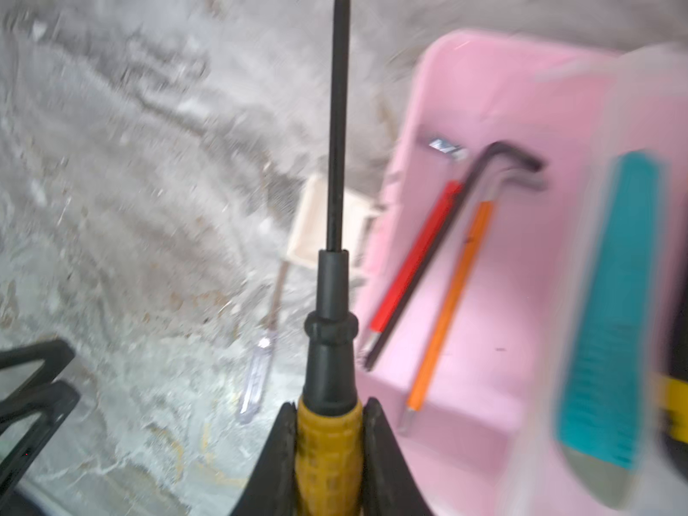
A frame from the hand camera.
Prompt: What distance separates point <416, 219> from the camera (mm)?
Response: 244mm

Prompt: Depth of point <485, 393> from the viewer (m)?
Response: 0.231m

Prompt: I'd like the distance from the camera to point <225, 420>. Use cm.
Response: 24.9cm

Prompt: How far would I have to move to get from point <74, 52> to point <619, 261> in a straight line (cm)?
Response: 50.4cm

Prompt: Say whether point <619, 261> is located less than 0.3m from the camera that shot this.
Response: yep

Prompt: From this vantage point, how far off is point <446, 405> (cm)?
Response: 23.2cm

